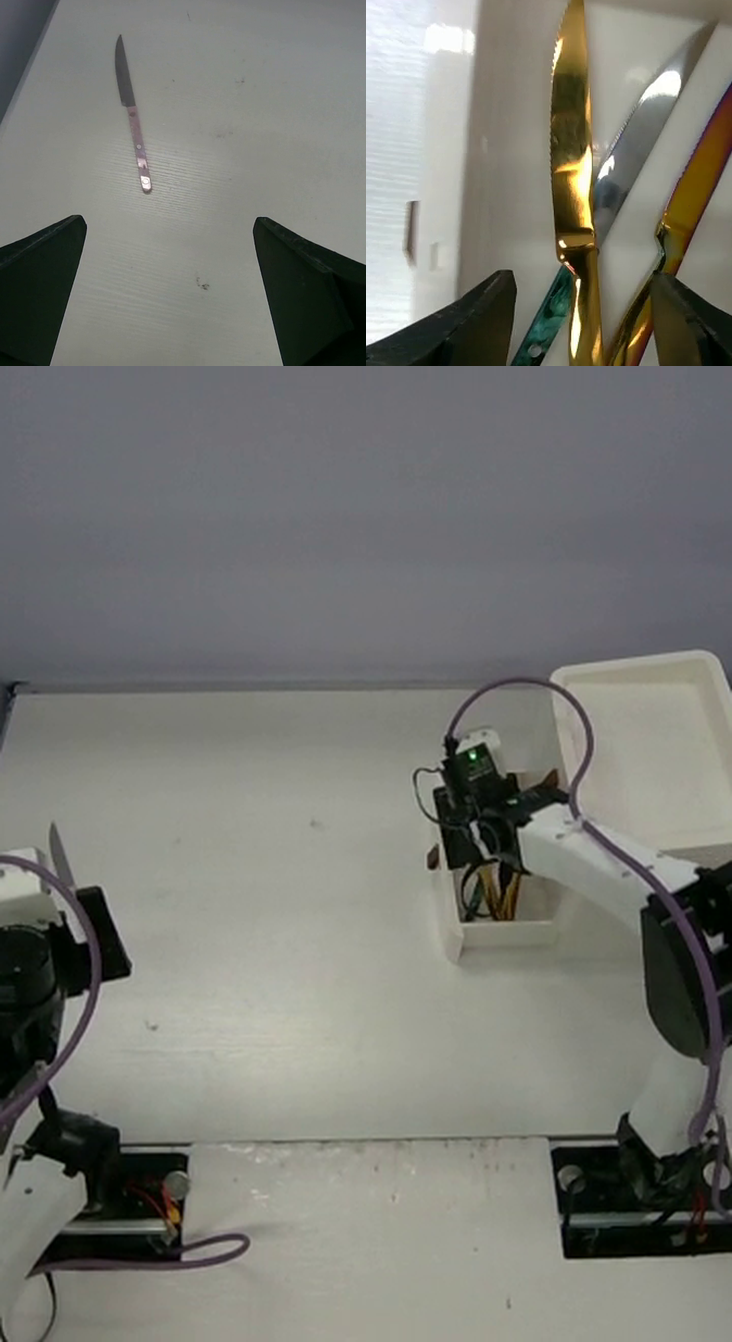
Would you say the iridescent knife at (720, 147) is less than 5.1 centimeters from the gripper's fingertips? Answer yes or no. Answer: no
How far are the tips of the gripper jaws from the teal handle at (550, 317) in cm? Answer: 6.7 centimeters
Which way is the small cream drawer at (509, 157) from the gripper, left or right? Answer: left
